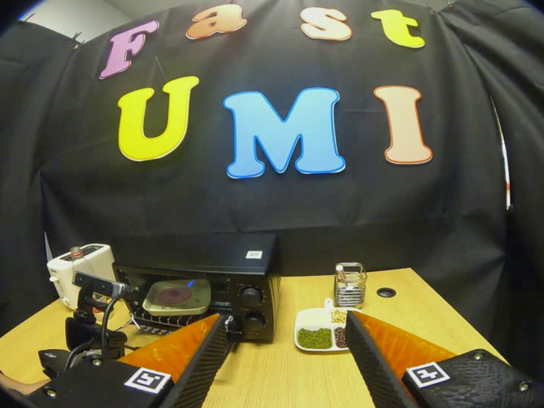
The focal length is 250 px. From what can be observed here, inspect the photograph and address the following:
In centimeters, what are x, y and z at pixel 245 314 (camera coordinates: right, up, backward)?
(-5.1, -23.2, -40.5)

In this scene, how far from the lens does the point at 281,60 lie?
2.049 ft

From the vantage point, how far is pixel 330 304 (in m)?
0.503

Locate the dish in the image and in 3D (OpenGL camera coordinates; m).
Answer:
[177, 297], at (-0.196, -0.214, -0.433)

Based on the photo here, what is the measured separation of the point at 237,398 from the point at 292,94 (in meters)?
0.804

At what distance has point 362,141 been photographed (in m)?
0.635

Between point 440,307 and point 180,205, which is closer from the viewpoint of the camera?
point 440,307

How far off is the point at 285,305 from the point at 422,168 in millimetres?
600

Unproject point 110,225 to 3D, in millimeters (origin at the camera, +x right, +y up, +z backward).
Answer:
(-562, -74, -703)

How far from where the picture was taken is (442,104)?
60.0cm

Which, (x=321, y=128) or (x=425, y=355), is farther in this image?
(x=321, y=128)

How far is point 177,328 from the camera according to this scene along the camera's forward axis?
394 millimetres

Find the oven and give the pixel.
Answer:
(207,291)

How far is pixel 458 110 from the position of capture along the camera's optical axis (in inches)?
23.27

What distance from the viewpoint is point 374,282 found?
62.2cm

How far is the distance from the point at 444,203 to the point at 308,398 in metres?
0.729

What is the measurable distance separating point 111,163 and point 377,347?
2.864 feet

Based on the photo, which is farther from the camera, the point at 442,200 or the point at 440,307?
the point at 442,200

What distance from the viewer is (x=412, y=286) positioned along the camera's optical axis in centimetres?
56.7
